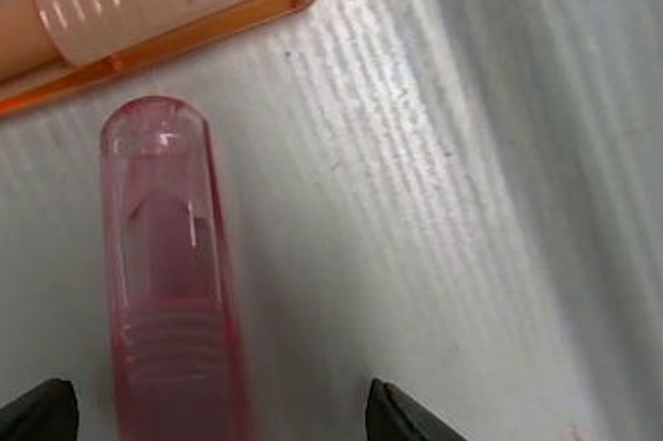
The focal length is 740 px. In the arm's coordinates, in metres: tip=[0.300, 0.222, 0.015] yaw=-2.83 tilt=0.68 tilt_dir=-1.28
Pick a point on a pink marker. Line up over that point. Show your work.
Pink marker: pixel (172, 319)
Spot straight below the gripper: (219, 398)
Error right in the picture ≈ -0.008 m
Error up in the picture ≈ 0.017 m
Picture right, in the arm's axes = (cos(yaw), sin(yaw)) = (cos(-2.83), sin(-2.83)) = (-0.952, -0.307)
Picture up, in the arm's axes = (-sin(yaw), cos(yaw)) = (0.307, -0.952)
Move = error right * picture right + error up * picture up = -0.008 * (-0.952, -0.307) + 0.017 * (0.307, -0.952) = (0.013, -0.014) m
New position = tip + move = (0.300, 0.222) + (0.013, -0.014) = (0.313, 0.208) m
Distance to move = sqrt(0.013^2 + (-0.014)^2) = 0.019 m
Already lined up (within 0.02 m)? 0.019 < 0.02, so yes
